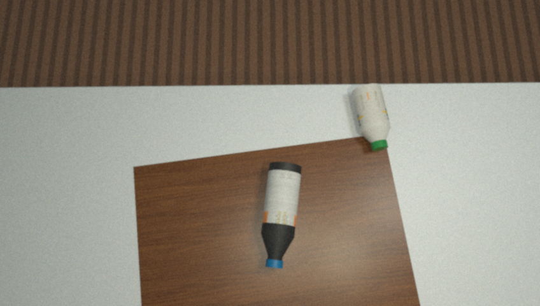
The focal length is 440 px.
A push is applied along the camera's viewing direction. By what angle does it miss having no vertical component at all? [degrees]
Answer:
75 deg
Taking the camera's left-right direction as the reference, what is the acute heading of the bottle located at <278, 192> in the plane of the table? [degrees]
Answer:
83 deg
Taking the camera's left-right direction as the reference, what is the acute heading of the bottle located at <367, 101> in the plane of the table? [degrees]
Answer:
80 deg
